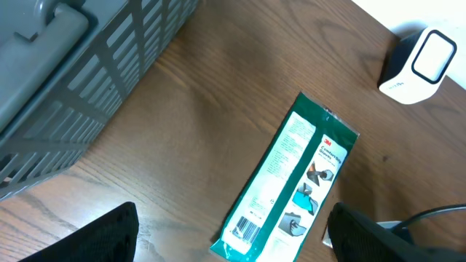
**Question:** Suppose the picture is rotated 360 degrees. Which side of the gripper would the package then be on, right or left?
A. right B. left
**Answer:** A. right

**Question:** Which answer, right or left, is the mistaken side of the gripper where the package sits in the camera view?
A. left B. right
**Answer:** A. left

